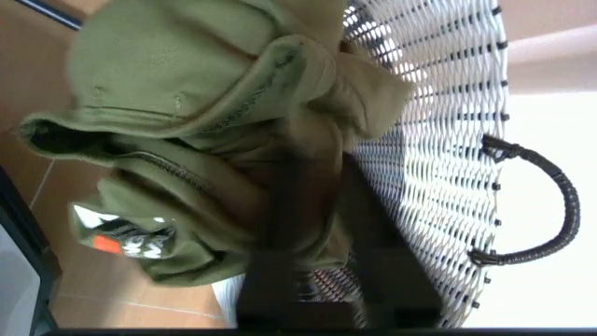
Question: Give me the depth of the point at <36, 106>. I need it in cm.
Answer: About 45.0 cm from the camera.

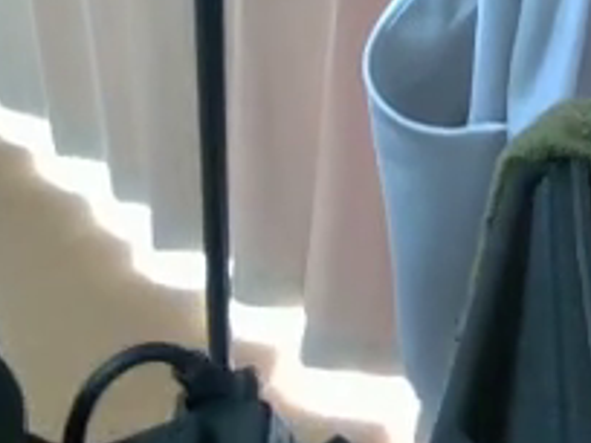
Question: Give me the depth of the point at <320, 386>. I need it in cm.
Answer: About 118.3 cm from the camera.

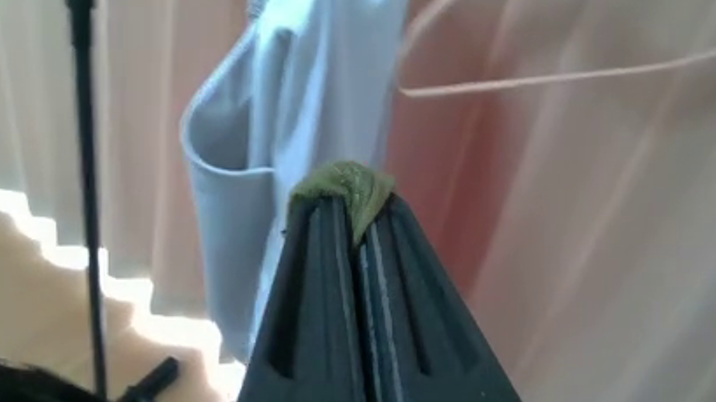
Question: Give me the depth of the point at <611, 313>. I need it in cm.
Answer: About 66.9 cm from the camera.

